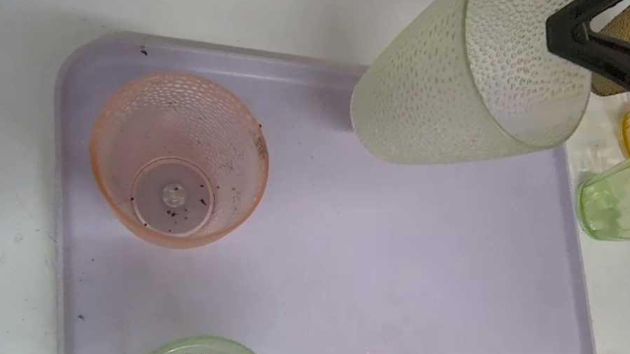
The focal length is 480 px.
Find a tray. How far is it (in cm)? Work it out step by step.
Pixel: (397, 282)
Opposite edges: (59, 300), (584, 294)
Size in the image = sqrt((584 - 59)^2 + (300 - 294)^2) = 525 px
Real size ≈ 38.3 cm
Depth = focal length * real size / size in the image = 480 * 38.3 / 525 = 35.0 cm
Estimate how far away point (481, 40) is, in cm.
19.8
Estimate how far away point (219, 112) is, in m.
0.23
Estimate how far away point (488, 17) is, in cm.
19.8
